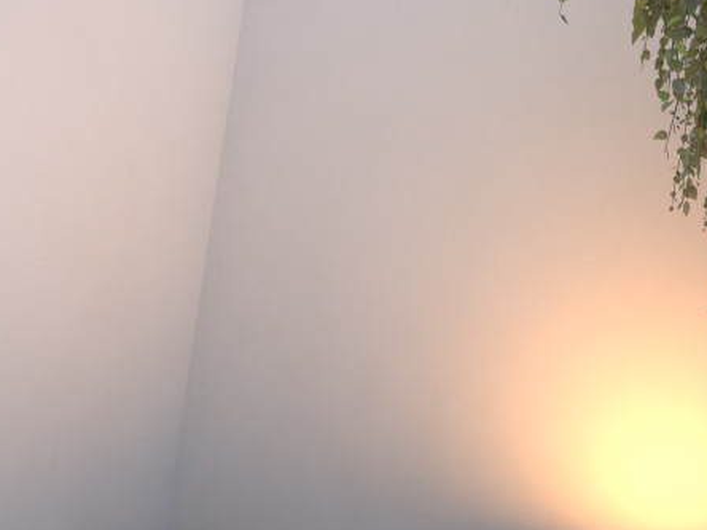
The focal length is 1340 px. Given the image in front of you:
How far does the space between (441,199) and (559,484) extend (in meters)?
0.88

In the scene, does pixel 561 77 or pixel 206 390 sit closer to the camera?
pixel 561 77

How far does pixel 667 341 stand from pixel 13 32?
5.90 ft

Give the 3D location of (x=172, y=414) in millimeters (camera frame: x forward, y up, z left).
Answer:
(4239, -449, 507)

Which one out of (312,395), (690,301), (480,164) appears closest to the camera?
(690,301)

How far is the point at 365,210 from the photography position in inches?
157

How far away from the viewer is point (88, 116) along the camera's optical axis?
3.71 metres

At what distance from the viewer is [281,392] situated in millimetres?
4115

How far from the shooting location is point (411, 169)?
12.8 ft

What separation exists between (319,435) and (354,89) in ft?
3.33

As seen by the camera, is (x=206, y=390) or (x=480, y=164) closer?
(x=480, y=164)

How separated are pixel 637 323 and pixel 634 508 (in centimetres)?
51

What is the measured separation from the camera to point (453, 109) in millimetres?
3854

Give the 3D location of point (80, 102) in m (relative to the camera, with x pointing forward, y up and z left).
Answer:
(3.67, 0.41, 0.68)

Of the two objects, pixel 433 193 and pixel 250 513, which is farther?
pixel 250 513

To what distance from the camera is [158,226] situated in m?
4.03

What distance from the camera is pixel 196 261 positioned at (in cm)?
421

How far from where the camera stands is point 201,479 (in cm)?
425

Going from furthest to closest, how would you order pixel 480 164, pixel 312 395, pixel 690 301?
pixel 312 395
pixel 480 164
pixel 690 301

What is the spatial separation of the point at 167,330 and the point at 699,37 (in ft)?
7.69

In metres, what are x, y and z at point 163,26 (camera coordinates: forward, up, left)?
(3.89, 0.65, 0.51)

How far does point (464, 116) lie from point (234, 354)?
3.29ft

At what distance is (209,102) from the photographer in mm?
4129
